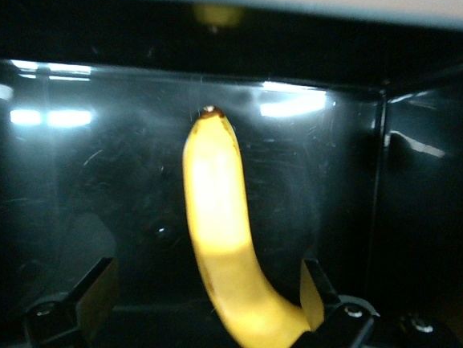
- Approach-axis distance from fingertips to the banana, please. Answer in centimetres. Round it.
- About 1 centimeter.
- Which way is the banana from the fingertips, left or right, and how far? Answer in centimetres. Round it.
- 3 centimeters to the right.
